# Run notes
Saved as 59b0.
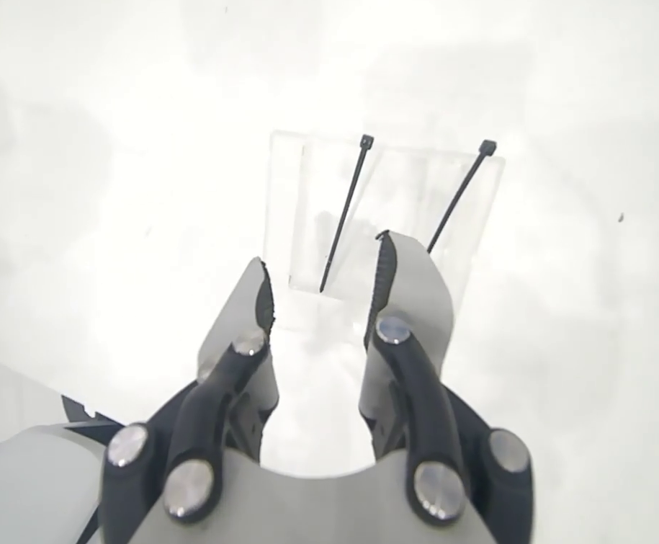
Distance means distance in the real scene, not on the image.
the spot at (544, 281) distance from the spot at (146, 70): 24.4 centimetres
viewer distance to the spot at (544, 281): 16.7 centimetres
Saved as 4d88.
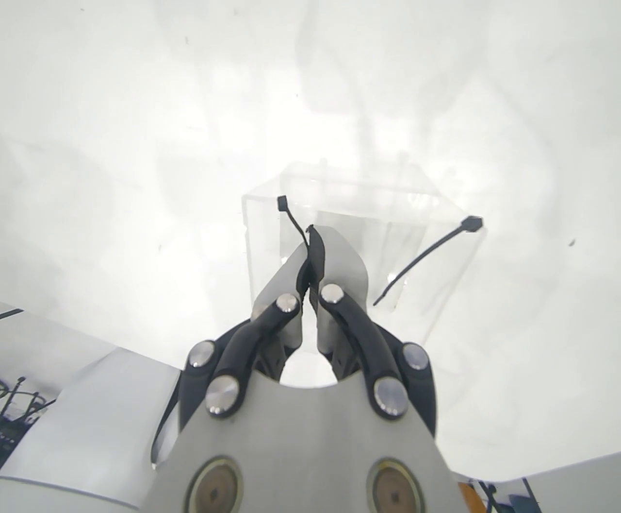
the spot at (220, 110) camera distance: 10.7 centimetres
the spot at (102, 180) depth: 14.1 centimetres
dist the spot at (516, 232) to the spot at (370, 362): 11.1 centimetres
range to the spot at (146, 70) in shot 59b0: 17.4 centimetres
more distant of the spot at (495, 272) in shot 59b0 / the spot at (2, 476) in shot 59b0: the spot at (2, 476) in shot 59b0
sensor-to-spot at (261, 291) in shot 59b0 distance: 10.4 centimetres
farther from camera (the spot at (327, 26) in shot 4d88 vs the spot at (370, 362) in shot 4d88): the spot at (327, 26) in shot 4d88
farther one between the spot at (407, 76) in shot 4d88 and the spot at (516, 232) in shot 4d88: the spot at (516, 232) in shot 4d88
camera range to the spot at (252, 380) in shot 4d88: 6.2 centimetres
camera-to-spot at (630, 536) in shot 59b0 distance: 20.9 centimetres
